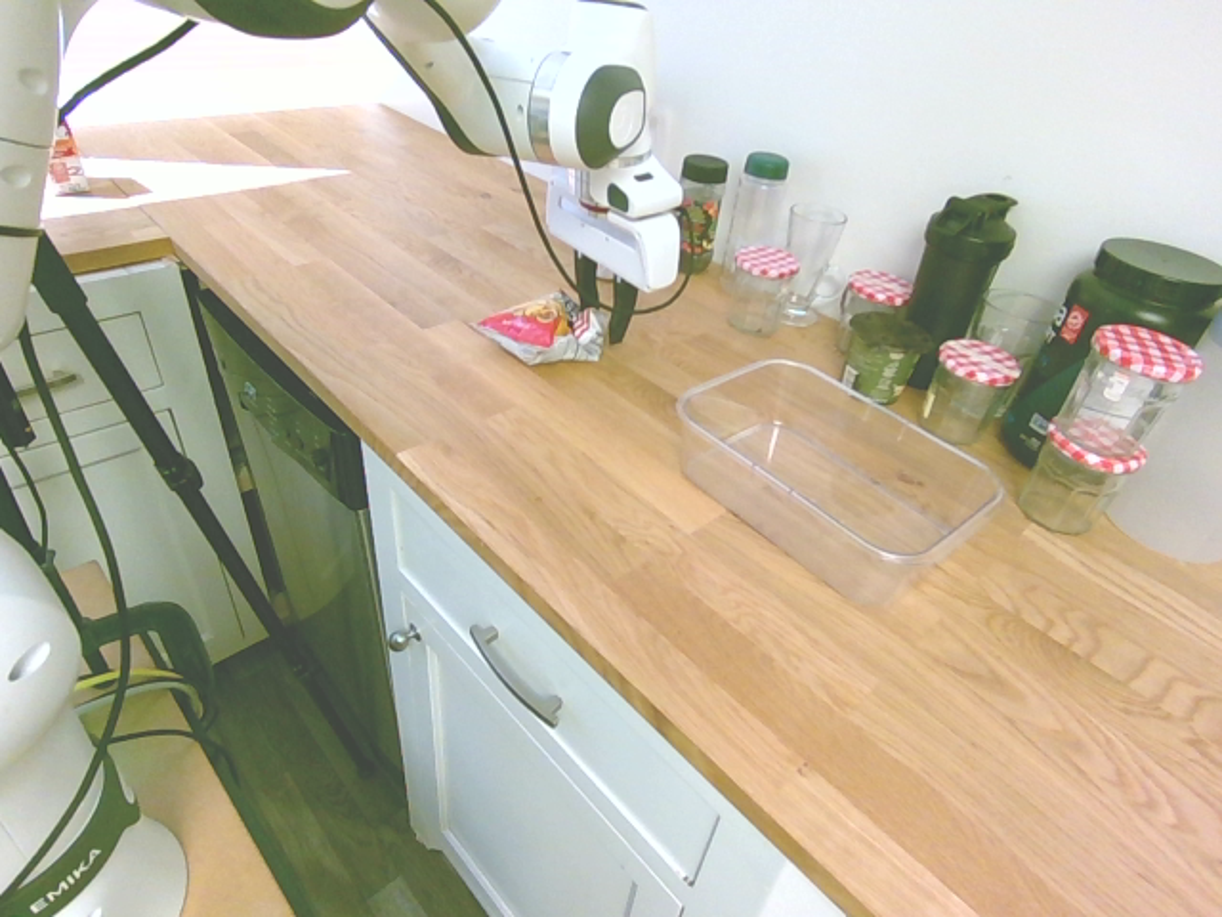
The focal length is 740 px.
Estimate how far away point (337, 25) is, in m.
0.297
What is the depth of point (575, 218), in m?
0.825
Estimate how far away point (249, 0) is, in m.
0.274
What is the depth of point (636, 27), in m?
0.658
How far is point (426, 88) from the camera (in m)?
0.624
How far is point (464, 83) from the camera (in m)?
0.634
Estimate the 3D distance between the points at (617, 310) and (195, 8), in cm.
56.5
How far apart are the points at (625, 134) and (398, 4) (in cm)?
25.9
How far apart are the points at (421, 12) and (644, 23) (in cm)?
29.3
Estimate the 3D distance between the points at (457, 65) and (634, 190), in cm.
19.5
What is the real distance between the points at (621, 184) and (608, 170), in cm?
2.2
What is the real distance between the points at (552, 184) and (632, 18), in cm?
21.7
